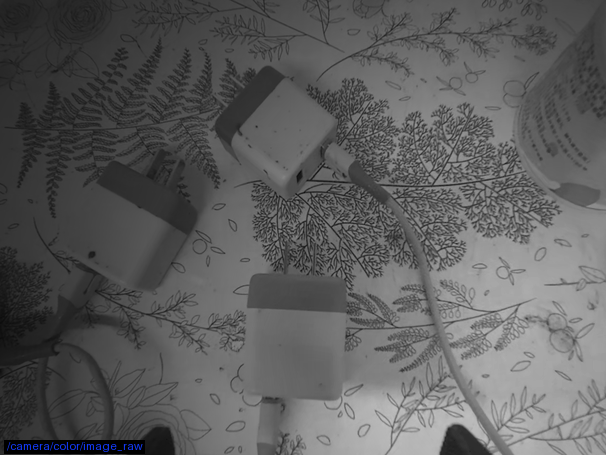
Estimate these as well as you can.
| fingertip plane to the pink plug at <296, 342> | 0.05 meters |
